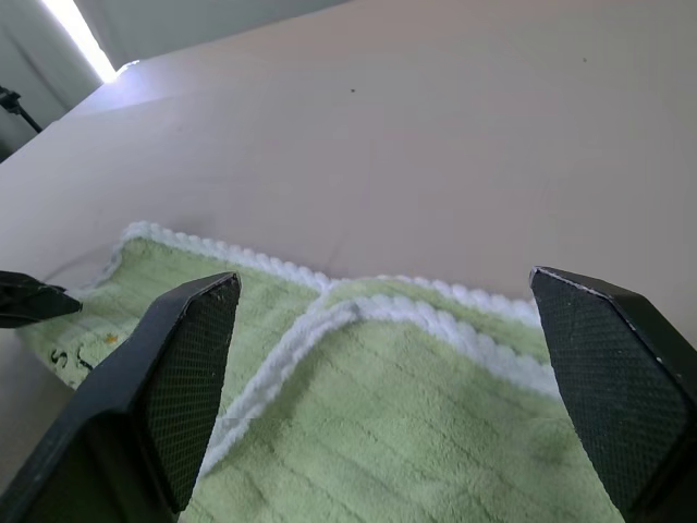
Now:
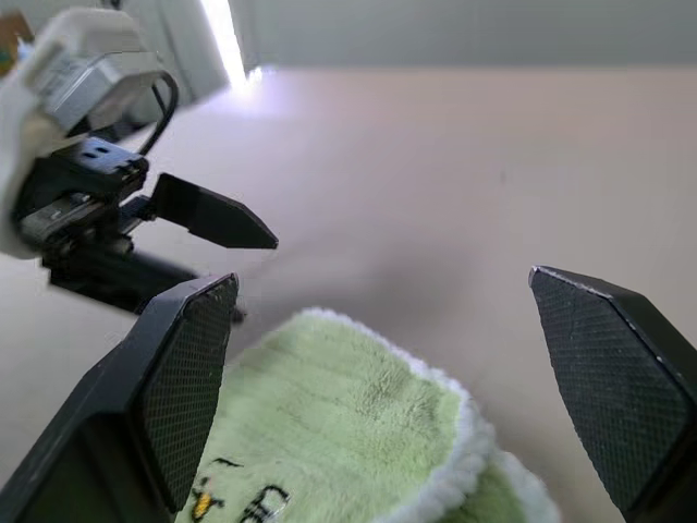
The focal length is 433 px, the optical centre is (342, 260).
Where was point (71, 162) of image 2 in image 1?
out of view
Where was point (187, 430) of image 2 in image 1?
on the gripper
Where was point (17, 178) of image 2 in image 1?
out of view
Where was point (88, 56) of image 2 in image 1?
out of view
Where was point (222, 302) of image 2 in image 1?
on the gripper
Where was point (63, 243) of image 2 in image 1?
out of view
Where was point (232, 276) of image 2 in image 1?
on the gripper
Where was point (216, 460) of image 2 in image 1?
hidden
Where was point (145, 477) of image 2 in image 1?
on the gripper
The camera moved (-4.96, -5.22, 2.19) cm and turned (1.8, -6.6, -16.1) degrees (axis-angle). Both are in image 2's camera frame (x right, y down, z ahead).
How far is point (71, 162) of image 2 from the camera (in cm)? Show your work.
In image 1: out of view, so can't triangulate
Depth ≈ 17.7 cm
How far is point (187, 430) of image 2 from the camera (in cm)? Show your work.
In image 1: it moves with the camera, so can't triangulate
Depth ≈ 7.2 cm
